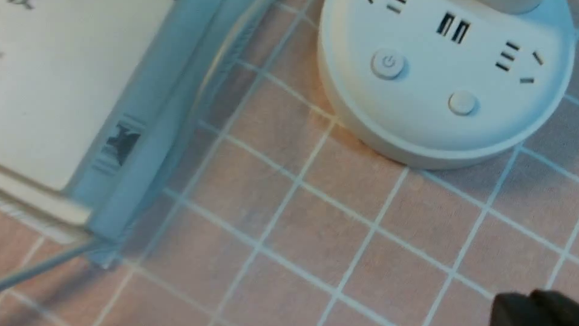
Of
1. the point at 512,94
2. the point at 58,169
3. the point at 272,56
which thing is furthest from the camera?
the point at 272,56

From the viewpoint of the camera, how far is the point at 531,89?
0.28 metres

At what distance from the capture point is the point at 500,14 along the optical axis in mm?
285

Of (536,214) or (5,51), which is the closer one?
(5,51)

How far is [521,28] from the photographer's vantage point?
28.4cm

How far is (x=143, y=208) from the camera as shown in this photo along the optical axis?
283 mm

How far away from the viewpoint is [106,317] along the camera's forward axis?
27.1 cm

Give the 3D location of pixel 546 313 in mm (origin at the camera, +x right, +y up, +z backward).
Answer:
(50, -29, -104)

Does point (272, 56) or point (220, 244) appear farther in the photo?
point (272, 56)

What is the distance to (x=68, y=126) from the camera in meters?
0.26

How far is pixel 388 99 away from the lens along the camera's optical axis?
0.891 feet

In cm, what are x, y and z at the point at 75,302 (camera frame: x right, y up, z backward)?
(-10.5, -6.8, -27.2)

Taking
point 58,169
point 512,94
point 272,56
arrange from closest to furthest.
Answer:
point 58,169 → point 512,94 → point 272,56

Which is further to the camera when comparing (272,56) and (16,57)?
(272,56)

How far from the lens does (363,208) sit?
28.9 cm

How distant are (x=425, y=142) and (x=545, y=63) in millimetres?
77

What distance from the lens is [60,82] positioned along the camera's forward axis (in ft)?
0.86

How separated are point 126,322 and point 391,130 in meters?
0.16

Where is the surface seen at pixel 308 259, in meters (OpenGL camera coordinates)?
(0.010, -0.050, -0.282)

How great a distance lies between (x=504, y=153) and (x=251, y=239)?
14.6 centimetres

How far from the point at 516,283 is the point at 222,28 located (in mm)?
208

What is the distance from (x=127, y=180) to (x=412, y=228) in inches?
5.79

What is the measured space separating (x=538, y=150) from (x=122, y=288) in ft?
0.77
